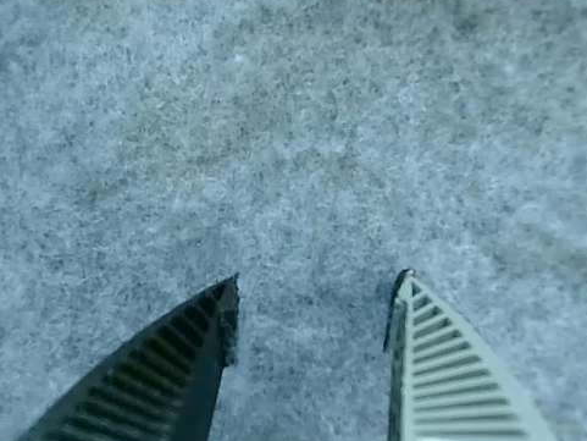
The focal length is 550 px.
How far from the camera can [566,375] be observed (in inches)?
5.40

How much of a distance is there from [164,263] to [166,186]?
0.071 feet

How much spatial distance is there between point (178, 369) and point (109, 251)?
0.064 meters

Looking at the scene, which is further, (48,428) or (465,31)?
(465,31)

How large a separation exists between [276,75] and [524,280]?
83 millimetres

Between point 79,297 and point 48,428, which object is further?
point 79,297

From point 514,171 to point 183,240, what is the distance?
0.290 feet

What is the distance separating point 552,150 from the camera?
5.56 inches

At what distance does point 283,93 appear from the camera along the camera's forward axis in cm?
14.8

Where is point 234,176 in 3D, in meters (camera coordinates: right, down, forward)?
(-0.016, -0.012, 0.150)

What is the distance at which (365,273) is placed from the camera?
0.148 metres

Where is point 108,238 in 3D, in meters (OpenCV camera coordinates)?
(-0.053, 0.005, 0.154)

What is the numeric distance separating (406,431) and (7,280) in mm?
123

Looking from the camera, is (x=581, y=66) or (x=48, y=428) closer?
(x=48, y=428)

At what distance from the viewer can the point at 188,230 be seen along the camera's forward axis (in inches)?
6.01

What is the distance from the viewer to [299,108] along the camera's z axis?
0.487 feet

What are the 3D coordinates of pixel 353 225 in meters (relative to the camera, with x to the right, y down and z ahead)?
(0.016, 0.001, 0.148)

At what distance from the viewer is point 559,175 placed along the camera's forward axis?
0.140m

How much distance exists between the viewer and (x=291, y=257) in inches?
5.91

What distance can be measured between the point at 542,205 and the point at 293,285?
65 mm

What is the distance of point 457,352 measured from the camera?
0.334 feet
